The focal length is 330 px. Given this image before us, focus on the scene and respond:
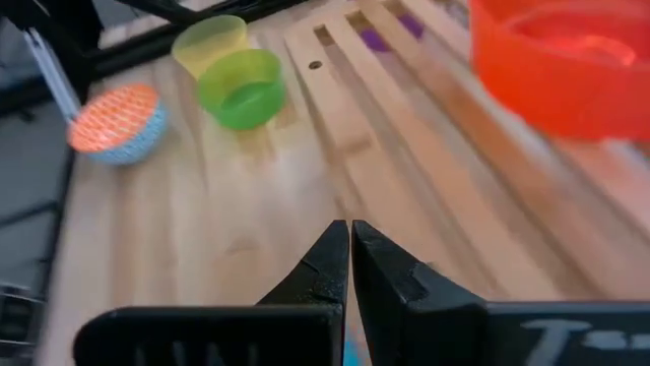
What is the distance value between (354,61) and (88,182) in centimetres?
42.2

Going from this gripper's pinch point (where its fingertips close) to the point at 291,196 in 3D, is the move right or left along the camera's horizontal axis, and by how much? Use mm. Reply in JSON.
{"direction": "left", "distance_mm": 44}

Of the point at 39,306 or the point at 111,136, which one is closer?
the point at 39,306

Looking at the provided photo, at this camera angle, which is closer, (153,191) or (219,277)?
(219,277)

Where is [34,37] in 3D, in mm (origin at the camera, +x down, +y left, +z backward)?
(-229, 459, -523)

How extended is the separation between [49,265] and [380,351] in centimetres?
44.5

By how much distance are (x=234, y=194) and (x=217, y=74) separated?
0.636 ft

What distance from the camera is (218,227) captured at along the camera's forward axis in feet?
1.165

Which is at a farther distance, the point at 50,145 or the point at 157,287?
the point at 50,145

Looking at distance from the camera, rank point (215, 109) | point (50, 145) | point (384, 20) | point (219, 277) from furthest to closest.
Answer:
point (50, 145) → point (215, 109) → point (219, 277) → point (384, 20)

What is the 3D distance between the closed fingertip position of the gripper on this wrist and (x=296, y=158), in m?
0.285

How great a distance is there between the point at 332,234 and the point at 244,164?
324 millimetres

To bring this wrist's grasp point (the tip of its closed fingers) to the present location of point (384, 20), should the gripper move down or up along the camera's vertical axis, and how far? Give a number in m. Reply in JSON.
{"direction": "up", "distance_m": 0.124}

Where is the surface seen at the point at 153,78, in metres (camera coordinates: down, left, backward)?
(-0.176, 0.290, -0.566)

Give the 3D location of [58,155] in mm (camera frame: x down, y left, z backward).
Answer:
(-40, 398, -494)

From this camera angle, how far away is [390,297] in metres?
0.068

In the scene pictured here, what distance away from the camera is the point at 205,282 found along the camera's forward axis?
1.054ft

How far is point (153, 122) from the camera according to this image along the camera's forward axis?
41.6cm

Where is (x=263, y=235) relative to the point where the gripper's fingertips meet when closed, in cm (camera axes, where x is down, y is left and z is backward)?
(3.6, 7.1, -22.8)

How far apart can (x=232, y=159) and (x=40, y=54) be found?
0.399 meters

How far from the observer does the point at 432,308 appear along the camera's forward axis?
0.057 m

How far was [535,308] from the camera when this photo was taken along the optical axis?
0.037 metres

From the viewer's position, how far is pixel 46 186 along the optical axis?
456 mm

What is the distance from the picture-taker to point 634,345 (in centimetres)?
3.7

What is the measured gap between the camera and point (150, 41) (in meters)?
0.624

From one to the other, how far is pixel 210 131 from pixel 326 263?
41.4 cm

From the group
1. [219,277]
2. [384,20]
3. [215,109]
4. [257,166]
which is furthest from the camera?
[215,109]
